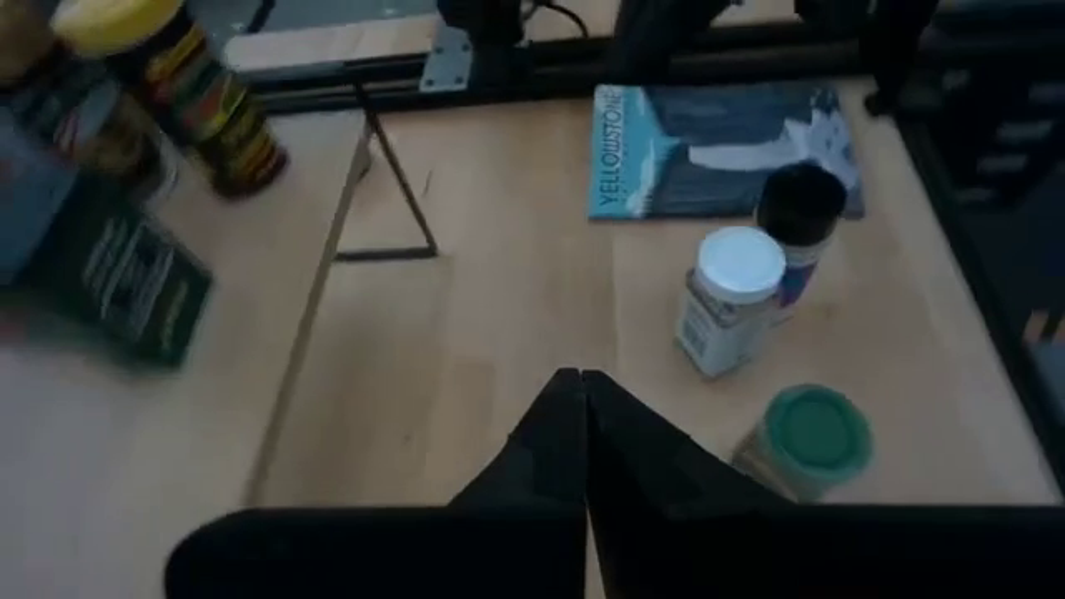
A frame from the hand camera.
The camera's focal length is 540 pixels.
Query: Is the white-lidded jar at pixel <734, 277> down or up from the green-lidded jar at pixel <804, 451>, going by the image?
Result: up
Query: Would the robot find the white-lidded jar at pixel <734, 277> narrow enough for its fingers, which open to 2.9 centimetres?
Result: no
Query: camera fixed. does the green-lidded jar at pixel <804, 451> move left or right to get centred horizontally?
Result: left
